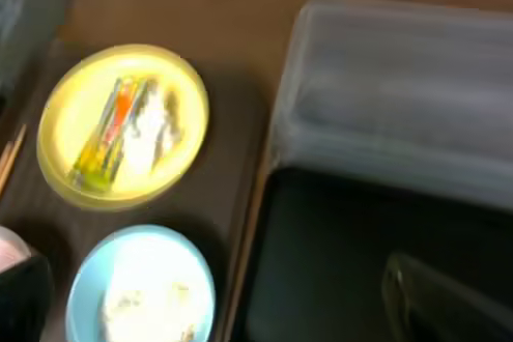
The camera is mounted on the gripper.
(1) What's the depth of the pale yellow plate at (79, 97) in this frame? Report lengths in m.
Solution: 0.391 meters
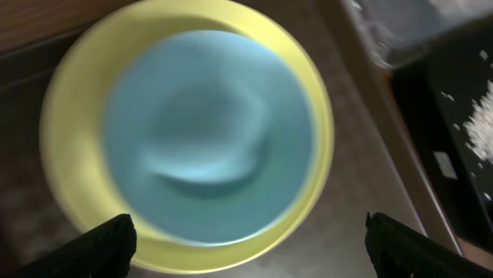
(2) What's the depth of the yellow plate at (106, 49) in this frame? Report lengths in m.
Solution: 0.162 meters
